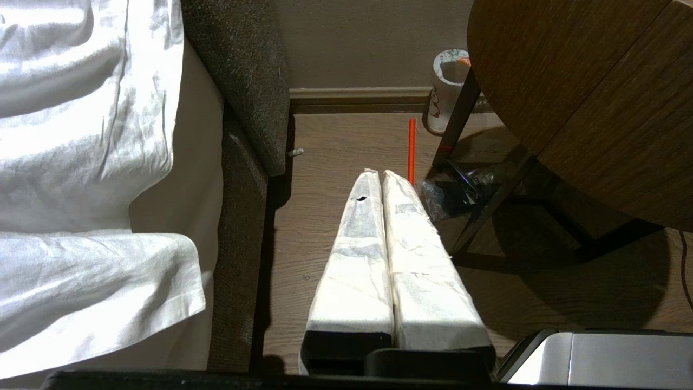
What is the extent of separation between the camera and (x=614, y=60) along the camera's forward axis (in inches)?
8.43

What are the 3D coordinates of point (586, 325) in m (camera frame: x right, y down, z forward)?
(0.462, 0.249, 0.672)

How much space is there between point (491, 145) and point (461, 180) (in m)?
0.14

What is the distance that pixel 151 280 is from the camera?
197mm

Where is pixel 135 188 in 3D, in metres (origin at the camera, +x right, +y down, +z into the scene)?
(-0.141, -0.006, 0.228)

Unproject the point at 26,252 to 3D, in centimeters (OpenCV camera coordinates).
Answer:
(-14.9, 2.6, 15.9)

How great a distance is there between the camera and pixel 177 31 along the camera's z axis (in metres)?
0.26

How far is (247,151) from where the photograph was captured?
0.55 meters

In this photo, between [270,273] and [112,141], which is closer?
[112,141]

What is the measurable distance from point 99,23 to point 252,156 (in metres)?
0.35

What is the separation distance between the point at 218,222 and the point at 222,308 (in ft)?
0.39

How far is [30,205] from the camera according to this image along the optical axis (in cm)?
17.1

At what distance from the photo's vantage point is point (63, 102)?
0.655 feet

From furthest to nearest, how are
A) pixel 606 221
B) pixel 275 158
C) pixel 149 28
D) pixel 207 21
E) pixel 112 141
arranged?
pixel 606 221, pixel 275 158, pixel 207 21, pixel 149 28, pixel 112 141

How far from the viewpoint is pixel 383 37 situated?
2.388 ft

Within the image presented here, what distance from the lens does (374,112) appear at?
3.082ft

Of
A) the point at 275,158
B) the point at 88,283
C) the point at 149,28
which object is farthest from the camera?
the point at 275,158

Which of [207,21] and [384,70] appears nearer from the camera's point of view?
[207,21]

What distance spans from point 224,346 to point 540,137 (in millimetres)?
440

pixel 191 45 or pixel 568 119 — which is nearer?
pixel 568 119

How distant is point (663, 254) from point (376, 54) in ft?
2.40

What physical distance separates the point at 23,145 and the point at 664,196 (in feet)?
1.32

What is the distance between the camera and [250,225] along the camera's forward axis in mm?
566
